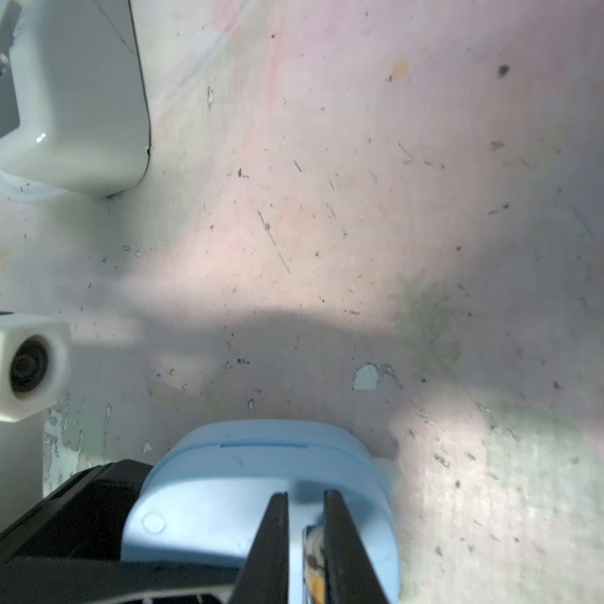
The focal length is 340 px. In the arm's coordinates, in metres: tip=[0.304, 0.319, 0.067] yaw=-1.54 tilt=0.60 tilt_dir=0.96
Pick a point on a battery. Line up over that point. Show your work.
Battery: pixel (314, 568)
Spot straight below the gripper: (304, 501)
Error right in the picture ~ 0.006 m
Error up in the picture ~ -0.012 m
Picture right, in the arm's axes = (cos(yaw), sin(yaw)) = (cos(-1.54), sin(-1.54)) = (0.031, -1.000)
Picture up, in the arm's axes = (-sin(yaw), cos(yaw)) = (1.000, 0.031)
Move = error right * picture right + error up * picture up = 0.006 * (0.031, -1.000) + (-0.012) * (1.000, 0.031) = (-0.012, -0.006) m
Goal = tip + move = (0.304, 0.319) + (-0.012, -0.006) = (0.292, 0.313) m
Length of the move = sqrt((-0.012)**2 + (-0.006)**2) = 0.013 m
Lined up already (within 0.02 m)? 0.013 < 0.02, so yes
